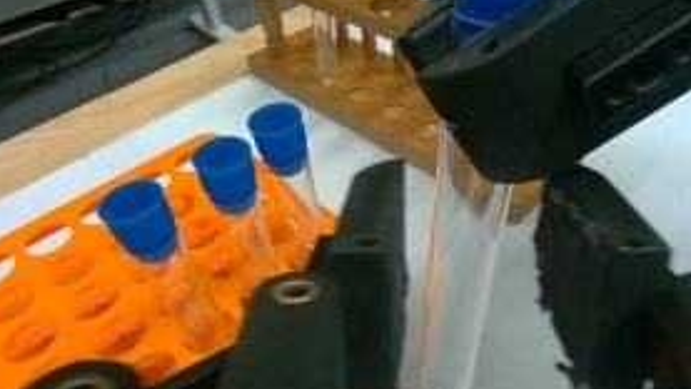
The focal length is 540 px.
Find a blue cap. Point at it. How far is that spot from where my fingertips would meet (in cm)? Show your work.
Where the fingertips would meet: pixel (470, 224), depth ≈ 11.4 cm
Blue cap: pixel (135, 213), depth ≈ 13.8 cm
Ahead = object depth - fingertip depth = 13.8 - 11.4 = 2.4 cm
Right of the fingertips ≈ -8.3 cm
Down from the fingertips ≈ -0.1 cm
Straight-line distance = √(ahead² + right² + down²) = √(2.4² + (-8.3)² + (-0.1)²) = 8.6 cm
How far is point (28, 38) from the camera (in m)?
1.794
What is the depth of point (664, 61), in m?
0.076
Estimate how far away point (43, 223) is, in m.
0.230
